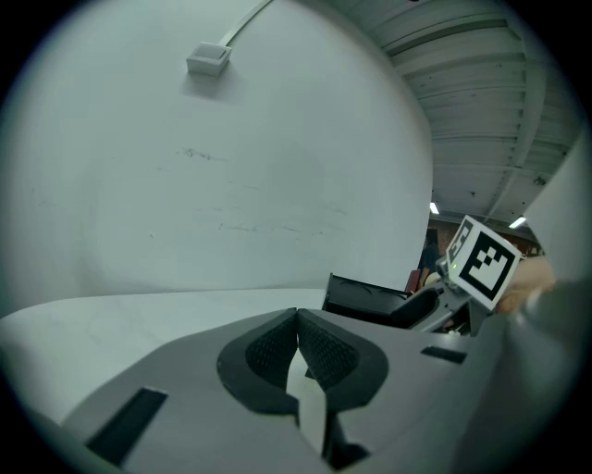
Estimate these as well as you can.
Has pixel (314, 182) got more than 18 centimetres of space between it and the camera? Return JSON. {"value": true}
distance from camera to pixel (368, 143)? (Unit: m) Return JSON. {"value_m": 0.475}
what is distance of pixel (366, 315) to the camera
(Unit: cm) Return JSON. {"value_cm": 23.2}
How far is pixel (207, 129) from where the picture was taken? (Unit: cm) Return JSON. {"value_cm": 23.3}
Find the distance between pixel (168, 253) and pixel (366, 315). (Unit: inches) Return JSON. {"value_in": 17.2}
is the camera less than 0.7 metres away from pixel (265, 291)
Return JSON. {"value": true}
